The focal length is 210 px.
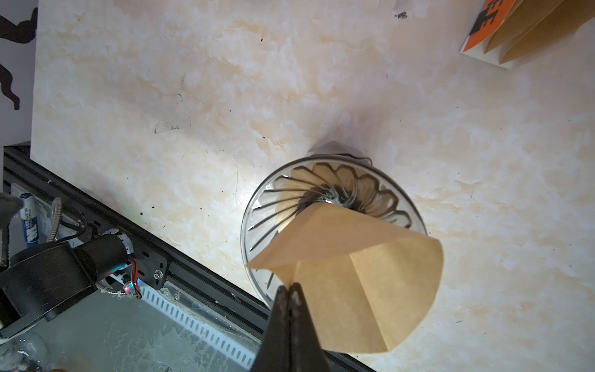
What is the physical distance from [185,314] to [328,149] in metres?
0.376

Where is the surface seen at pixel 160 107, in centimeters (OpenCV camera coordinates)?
(-19.7, -10.0, 32.0)

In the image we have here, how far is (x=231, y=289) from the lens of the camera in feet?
1.143

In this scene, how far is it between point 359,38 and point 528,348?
1.350ft

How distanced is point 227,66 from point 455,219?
34.5cm

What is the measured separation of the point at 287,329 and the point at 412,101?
0.260m

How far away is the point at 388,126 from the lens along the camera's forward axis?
0.252 m

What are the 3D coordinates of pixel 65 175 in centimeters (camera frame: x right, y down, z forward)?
(-42.4, -0.1, 39.5)

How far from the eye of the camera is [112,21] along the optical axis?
0.314 meters

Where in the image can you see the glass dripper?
[322, 193]

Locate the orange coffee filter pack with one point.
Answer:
(502,29)

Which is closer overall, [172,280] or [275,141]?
[275,141]

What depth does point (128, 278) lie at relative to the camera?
0.378 metres

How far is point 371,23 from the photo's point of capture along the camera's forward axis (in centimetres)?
23.8

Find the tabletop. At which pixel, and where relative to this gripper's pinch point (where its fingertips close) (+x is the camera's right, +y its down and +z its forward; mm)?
[161,81], offset (-190, -184, 218)

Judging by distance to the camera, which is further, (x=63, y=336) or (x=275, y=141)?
(x=63, y=336)

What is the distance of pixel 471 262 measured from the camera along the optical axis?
25.7cm

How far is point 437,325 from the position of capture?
280mm

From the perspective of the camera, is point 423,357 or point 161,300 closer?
point 423,357

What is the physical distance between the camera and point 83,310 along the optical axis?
1.472 ft
